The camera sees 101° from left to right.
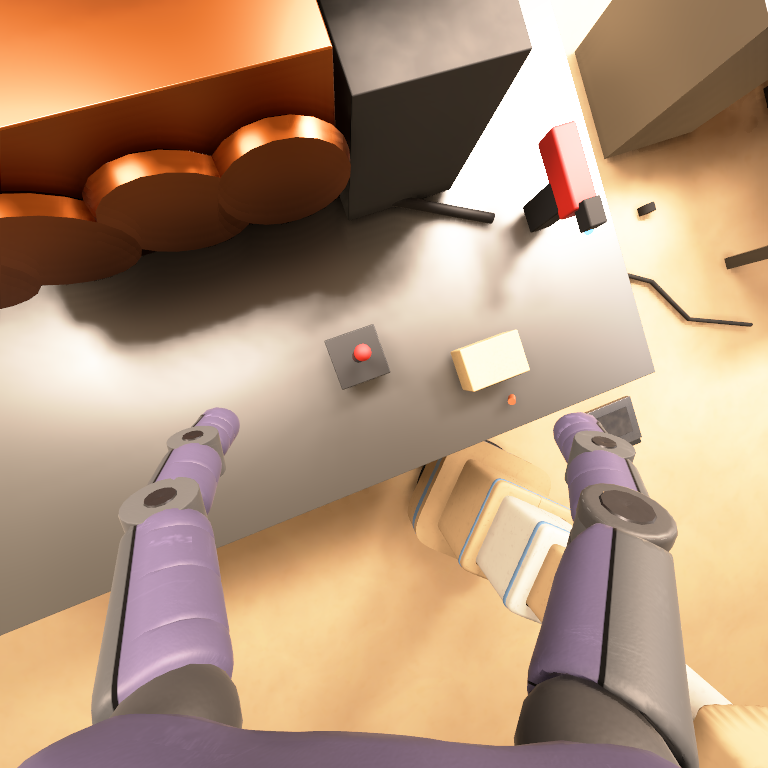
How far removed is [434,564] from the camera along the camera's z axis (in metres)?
1.55

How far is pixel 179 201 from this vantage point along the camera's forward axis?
37.8cm

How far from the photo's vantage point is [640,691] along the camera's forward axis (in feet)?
0.14

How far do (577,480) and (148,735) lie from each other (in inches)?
4.04

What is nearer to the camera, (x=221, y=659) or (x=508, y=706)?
(x=221, y=659)

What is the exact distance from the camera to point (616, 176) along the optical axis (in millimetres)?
1586

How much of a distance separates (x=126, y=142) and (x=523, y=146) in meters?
0.73

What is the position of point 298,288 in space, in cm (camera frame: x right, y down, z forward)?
(-17.4, -19.5, 64.7)

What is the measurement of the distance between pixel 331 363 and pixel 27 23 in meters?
0.51

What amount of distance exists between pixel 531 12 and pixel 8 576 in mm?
1557

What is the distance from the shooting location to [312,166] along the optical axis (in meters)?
0.40

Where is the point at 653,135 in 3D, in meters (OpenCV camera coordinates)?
(1.268, -1.169, 1.493)

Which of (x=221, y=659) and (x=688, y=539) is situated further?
(x=688, y=539)

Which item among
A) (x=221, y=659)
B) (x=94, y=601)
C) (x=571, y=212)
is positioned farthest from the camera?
(x=94, y=601)

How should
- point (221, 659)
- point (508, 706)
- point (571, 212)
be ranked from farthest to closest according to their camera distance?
point (508, 706) > point (571, 212) > point (221, 659)

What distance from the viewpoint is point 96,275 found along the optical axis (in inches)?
18.48

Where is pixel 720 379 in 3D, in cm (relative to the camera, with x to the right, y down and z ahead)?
(181.6, -2.4, 171.3)

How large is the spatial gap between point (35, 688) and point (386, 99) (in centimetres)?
241.9

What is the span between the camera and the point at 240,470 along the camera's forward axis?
2.126 ft

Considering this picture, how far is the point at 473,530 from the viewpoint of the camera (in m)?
1.08

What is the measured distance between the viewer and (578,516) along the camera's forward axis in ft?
0.26

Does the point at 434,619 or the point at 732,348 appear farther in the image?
the point at 732,348

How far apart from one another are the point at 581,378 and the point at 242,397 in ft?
2.46
